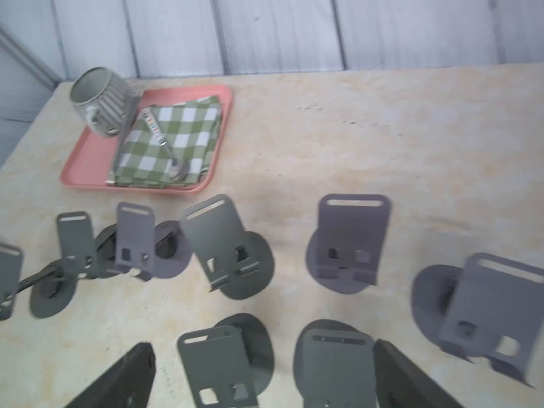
Taking depth into account, what's the distance between the spot at pixel (18, 50) and the spot at pixel (257, 246)?
718 millimeters
the spot at pixel (18, 50) vs the spot at pixel (474, 88), which is further away
the spot at pixel (18, 50)
What's the range from the camera to the spot at pixel (443, 163)?
313 millimeters
please estimate depth for the spot at pixel (39, 287)
333 millimeters
The spot at pixel (353, 69) or the spot at pixel (257, 246): which one is nearer the camera?
the spot at pixel (257, 246)
How far back from the lens is the spot at pixel (281, 185)?
339 millimeters
